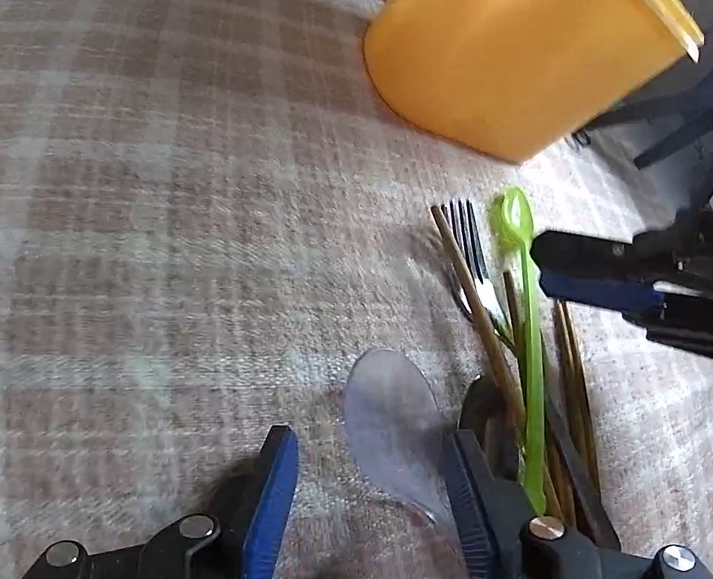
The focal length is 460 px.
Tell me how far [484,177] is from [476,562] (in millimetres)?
211

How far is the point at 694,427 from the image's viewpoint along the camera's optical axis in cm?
26.2

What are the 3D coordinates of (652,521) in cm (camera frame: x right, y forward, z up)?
(16.9, 19.6, -12.9)

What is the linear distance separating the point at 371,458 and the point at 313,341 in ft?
0.139

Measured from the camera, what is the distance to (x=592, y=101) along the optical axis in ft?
0.684

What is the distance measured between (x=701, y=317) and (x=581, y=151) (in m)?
0.221

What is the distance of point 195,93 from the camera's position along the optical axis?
170 mm

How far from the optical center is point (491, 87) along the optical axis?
0.202 metres

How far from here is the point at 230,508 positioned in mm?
84

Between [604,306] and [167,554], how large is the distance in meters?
0.195

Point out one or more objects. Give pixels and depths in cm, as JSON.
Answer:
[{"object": "translucent spoon bowl", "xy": [394, 421], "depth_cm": 14.9}]

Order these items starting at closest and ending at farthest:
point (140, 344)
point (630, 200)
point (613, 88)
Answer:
point (140, 344)
point (613, 88)
point (630, 200)

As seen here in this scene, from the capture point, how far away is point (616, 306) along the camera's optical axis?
0.605 feet

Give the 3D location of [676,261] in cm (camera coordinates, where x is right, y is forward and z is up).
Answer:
(11.2, 13.3, 1.2)

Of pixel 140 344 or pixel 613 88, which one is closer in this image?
pixel 140 344

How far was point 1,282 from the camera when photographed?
10.5 cm

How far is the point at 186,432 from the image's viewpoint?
116 mm

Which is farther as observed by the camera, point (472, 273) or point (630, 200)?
point (630, 200)
